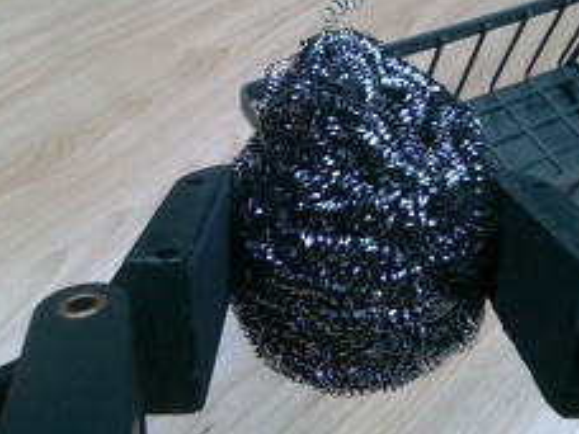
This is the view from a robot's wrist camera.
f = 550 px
For the basket and the shiny steel-wool scouring ball, whose distance to the camera is larger?
a) the basket
b) the shiny steel-wool scouring ball
a
How far is it from the shiny steel-wool scouring ball at 366,214 over to the basket at 565,67?
a) 5.8 in
b) 12.0 in
c) 8.4 in
d) 4.0 in
b
the shiny steel-wool scouring ball broader than 0.96 in
a) Yes
b) No
a
